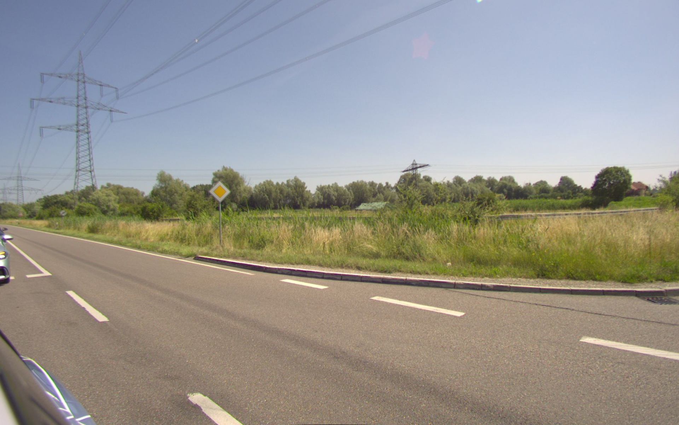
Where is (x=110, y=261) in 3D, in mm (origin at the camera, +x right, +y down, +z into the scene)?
(-7866, 1732, 12408)

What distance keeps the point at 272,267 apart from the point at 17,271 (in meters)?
7.41

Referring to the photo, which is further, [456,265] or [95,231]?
[95,231]

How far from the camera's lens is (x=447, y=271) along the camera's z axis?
8.06 m

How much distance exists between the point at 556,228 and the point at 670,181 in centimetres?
3356

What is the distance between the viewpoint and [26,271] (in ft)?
33.4

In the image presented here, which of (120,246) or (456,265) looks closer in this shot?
(456,265)

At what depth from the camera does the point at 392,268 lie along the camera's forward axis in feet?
27.7

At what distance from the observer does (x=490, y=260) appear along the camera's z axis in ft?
28.2

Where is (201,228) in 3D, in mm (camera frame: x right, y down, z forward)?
(-7289, 929, 19326)

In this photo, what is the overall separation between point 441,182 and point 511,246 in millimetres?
11656

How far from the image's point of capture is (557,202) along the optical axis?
2713 inches

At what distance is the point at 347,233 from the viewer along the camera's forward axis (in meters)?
13.6

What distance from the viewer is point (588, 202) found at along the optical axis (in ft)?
211

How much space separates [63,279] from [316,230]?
27.6ft

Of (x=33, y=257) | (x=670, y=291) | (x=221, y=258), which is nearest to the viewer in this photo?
(x=670, y=291)

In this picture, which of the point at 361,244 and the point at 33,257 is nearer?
the point at 361,244

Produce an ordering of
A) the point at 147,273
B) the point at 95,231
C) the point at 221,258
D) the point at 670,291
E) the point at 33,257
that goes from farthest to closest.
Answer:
the point at 95,231 → the point at 33,257 → the point at 221,258 → the point at 147,273 → the point at 670,291

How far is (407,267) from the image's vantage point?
8.49 meters

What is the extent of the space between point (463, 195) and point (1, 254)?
1917cm

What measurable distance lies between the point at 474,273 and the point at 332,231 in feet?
21.9

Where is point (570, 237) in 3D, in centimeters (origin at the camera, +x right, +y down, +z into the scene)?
(646, 70, 964)

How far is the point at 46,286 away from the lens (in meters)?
7.74
